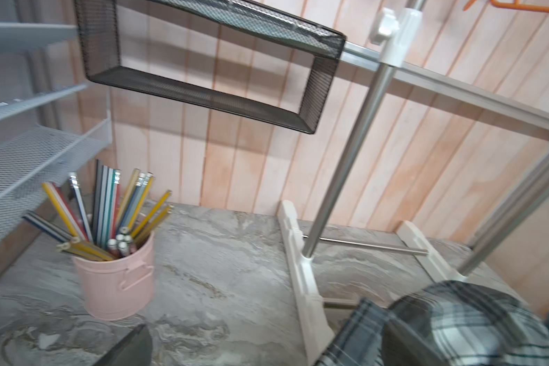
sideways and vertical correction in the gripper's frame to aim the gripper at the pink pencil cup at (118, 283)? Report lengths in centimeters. Move the gripper 18.4 cm to the left and 13.0 cm down.
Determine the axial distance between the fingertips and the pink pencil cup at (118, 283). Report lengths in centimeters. 15.3 cm more.
